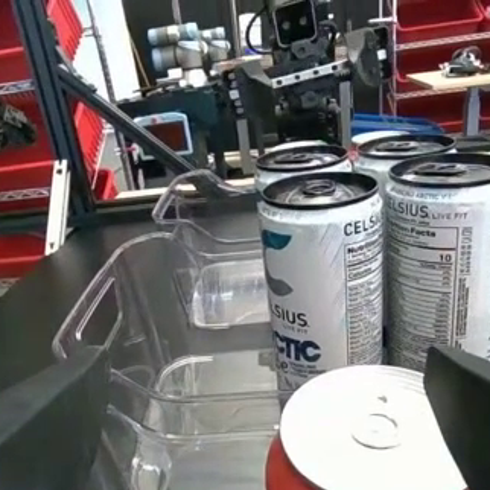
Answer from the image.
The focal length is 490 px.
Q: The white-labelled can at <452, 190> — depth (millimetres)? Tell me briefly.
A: Estimated at 208 millimeters.
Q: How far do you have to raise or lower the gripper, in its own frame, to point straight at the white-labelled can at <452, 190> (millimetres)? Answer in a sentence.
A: It's 17 millimeters up.
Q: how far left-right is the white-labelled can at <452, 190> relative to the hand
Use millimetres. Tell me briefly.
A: Best guess: 87 millimeters to the right.
